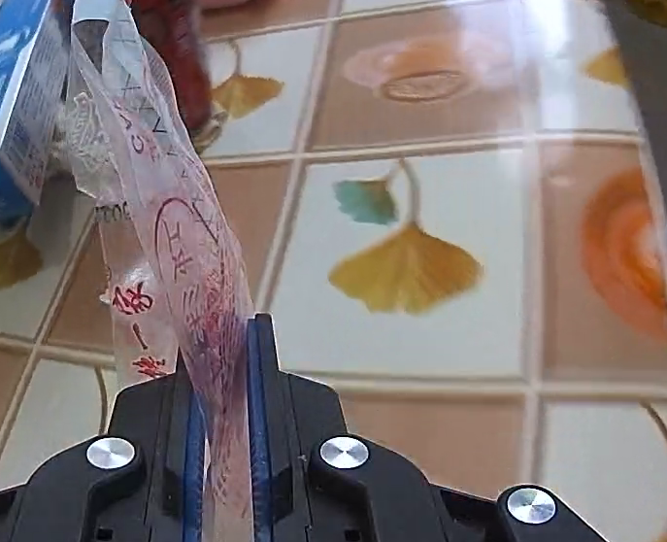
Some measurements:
1. How much farther from the camera is pixel (302,105) than pixel (111,333), in centimetres?
4.1 cm
2. Let me know the depth of pixel (76,355). [centimetres]
22.4 cm
3. which one is more distant pixel (470,351) or pixel (309,454)
pixel (470,351)
4. checking depth order, pixel (1,430) or pixel (303,393) nearer the camera?
pixel (303,393)
5. Quick check: how far is pixel (76,355) from pixel (302,105), in centimetres?
15.0 cm
6. Estimate how far pixel (111,333) lies from pixel (470,351) in the physical scene. [centimetres]
13.8 cm
7. Please compute the straight-line distance between pixel (1,430) and pixel (309,454). [centimetres]
18.8 cm
